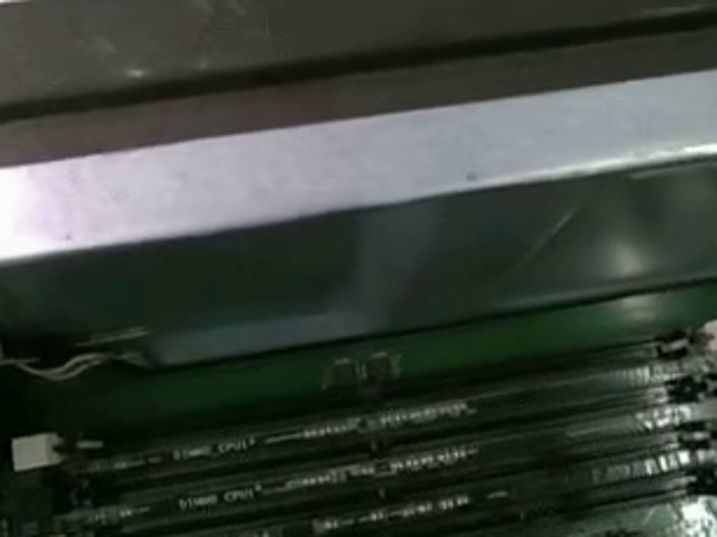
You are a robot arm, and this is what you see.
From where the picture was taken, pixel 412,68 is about 67 mm away.
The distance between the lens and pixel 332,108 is 66 mm.
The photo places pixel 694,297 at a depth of 216 mm.
